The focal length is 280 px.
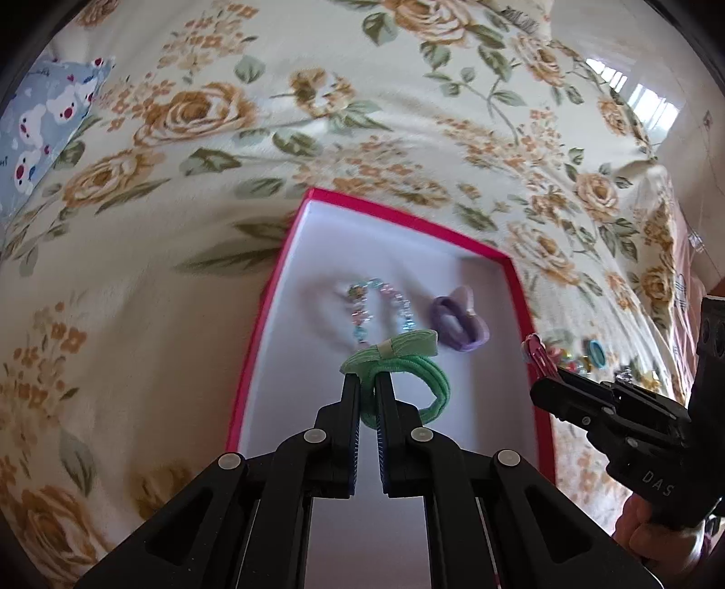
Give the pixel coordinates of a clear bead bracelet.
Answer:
[376,308]

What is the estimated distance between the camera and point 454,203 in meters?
0.329

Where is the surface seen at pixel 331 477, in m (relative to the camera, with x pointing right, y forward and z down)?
(-0.010, 0.066, 0.046)

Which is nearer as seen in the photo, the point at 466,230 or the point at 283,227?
the point at 283,227

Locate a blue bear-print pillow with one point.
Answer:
[41, 132]

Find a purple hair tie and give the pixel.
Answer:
[458,324]

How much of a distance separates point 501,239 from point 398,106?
0.893ft

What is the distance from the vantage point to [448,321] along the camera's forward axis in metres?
0.214

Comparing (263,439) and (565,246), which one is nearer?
(263,439)

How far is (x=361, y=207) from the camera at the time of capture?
0.231 metres

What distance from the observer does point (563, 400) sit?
118 mm

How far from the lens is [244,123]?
29.0 cm

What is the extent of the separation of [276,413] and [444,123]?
495 mm

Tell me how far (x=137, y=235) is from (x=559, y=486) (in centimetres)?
43.4

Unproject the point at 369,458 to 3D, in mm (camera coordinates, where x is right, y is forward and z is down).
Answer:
(1, 148, 87)

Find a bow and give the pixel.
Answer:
(399, 367)

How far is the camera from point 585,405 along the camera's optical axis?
107 millimetres

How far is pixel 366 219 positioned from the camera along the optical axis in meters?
0.238

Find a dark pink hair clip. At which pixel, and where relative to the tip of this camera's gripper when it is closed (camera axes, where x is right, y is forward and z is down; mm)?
[535,356], offset (98, 11, -8)

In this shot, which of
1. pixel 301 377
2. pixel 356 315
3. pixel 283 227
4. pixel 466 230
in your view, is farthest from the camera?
pixel 466 230

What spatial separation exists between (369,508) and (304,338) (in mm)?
114

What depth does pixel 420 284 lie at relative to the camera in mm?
233
